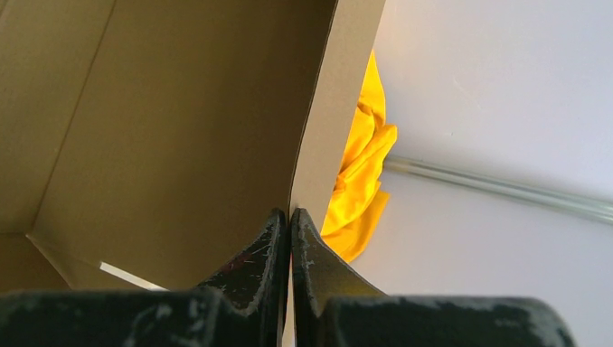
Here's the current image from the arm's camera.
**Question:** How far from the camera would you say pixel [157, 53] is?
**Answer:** 0.229 m.

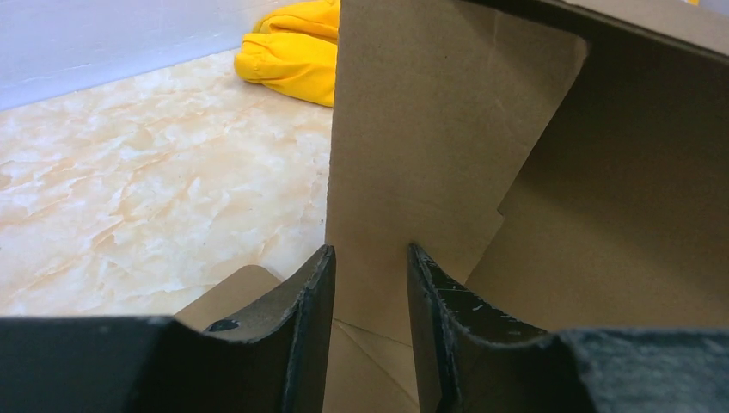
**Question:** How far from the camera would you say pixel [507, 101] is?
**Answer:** 0.105 m.

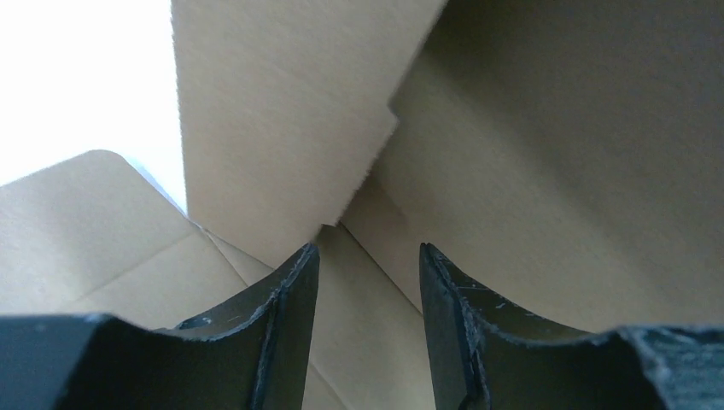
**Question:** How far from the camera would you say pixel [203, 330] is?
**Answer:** 0.065 m.

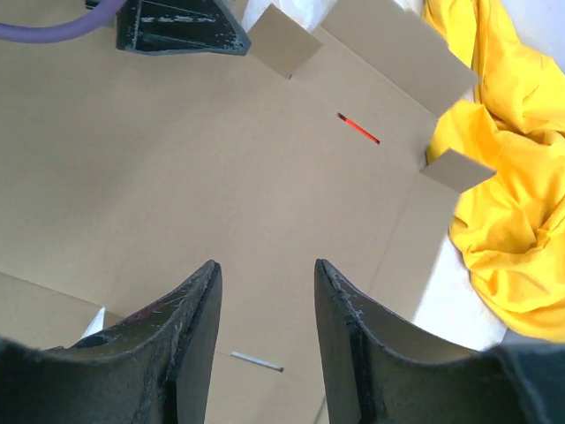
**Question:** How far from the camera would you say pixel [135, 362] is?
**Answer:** 0.058 m.

